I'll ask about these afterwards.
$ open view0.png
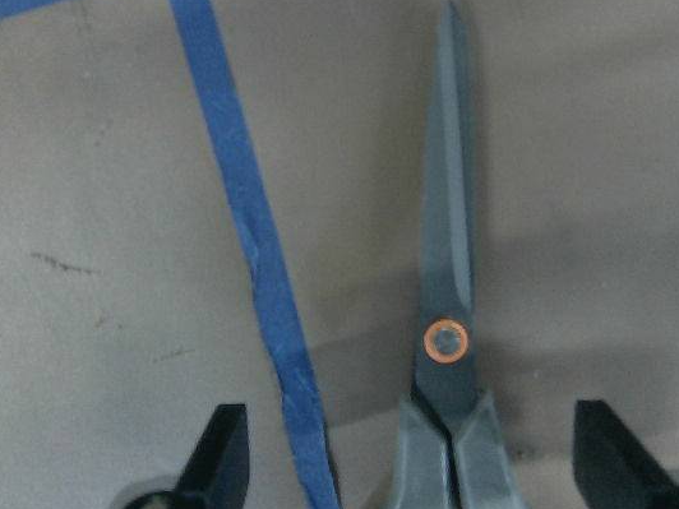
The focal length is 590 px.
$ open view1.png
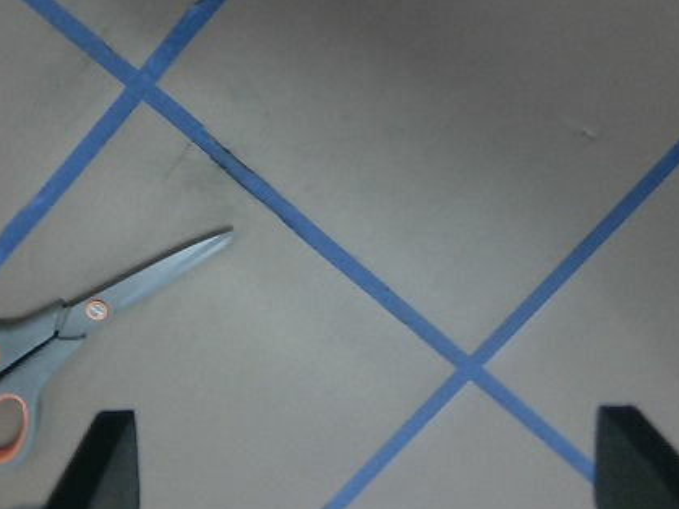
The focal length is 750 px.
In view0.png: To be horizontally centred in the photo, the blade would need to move left.
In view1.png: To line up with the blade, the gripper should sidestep left.
